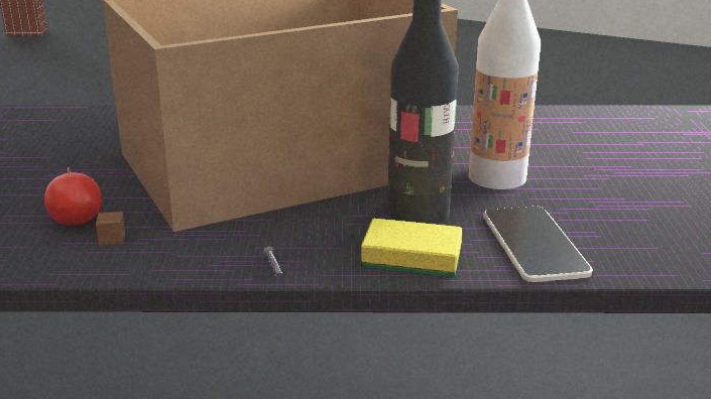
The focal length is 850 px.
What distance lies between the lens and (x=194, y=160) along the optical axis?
3.200 ft

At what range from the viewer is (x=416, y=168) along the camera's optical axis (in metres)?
0.985

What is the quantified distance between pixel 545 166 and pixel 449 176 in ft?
0.726

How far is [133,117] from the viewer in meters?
1.079

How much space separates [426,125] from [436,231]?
12.0 centimetres

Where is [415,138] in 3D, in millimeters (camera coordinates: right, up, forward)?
(67, 69, 969)

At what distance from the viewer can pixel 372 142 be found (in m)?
1.079

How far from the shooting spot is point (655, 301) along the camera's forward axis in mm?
899

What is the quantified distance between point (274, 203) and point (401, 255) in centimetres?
20.9

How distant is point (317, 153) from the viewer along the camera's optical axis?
1048 millimetres

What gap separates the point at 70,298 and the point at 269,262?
21.3 cm

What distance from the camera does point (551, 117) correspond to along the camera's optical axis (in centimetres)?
134.2

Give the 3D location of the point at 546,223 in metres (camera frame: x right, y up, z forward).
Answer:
(0.224, -0.028, 1.007)

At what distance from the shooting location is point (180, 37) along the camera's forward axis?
46.00 inches

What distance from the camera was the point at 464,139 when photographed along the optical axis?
4.131ft

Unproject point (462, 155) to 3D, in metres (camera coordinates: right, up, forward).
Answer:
(0.150, 0.062, 1.206)

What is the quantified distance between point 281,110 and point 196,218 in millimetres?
163

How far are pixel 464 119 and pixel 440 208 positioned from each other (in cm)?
35.2
